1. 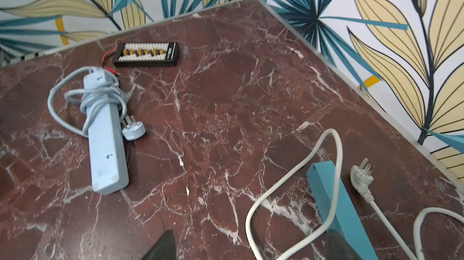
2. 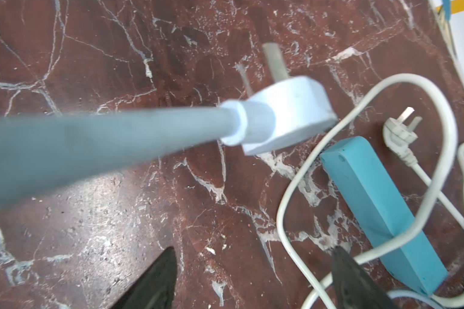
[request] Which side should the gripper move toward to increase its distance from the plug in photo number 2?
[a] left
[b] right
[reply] a
